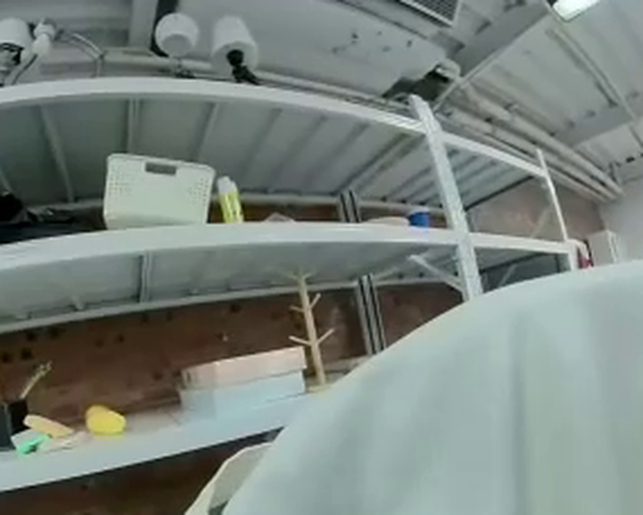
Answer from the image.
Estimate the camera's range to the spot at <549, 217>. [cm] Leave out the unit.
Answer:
177.2
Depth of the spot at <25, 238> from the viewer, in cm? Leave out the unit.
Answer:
55.4
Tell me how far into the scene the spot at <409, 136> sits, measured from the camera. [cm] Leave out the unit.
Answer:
132.1
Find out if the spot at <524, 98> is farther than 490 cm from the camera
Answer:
Nope.
